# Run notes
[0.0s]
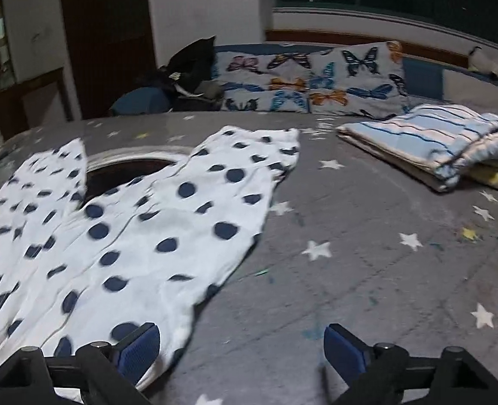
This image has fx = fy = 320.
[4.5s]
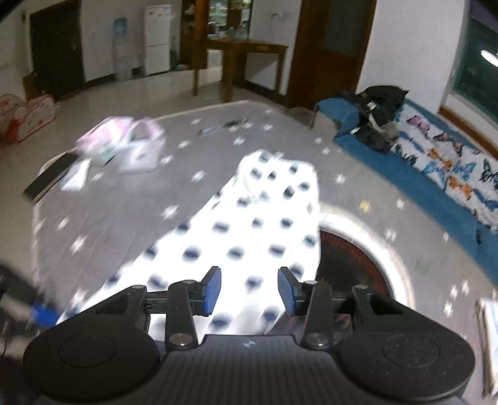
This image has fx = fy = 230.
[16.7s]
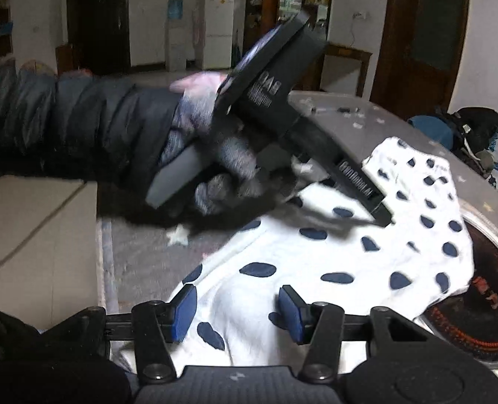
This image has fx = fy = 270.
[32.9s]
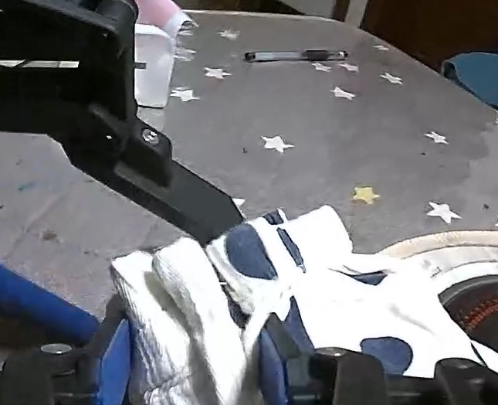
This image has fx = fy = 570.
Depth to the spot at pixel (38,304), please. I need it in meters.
About 0.199 m.
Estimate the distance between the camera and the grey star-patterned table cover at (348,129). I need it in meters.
About 0.475 m.
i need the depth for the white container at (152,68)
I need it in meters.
About 0.404 m.
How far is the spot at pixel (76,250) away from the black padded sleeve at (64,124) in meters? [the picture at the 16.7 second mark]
About 1.110 m.
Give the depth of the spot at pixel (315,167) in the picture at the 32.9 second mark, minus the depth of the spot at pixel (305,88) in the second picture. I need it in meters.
-1.961 m.
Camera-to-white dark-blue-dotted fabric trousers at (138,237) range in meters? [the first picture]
About 0.271 m.
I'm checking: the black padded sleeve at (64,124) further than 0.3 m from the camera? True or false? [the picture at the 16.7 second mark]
False.
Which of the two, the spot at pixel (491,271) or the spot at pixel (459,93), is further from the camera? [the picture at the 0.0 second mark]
The spot at pixel (459,93).
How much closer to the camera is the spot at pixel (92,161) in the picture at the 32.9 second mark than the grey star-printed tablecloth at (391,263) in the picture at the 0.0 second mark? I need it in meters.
0.088 m.
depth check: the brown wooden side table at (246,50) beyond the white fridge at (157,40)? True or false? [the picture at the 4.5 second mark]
False.
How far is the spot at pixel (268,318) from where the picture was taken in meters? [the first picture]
About 0.194 m.
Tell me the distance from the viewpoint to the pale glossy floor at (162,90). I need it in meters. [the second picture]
About 2.796 m.
